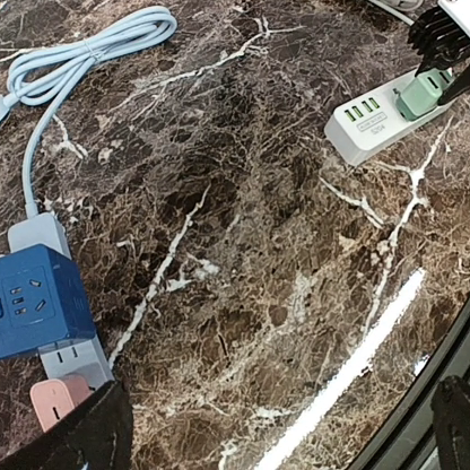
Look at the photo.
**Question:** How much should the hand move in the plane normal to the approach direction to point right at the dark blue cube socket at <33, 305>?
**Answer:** left by 5.7 in, down by 1.8 in

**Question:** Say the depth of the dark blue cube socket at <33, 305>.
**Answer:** 7.4 in

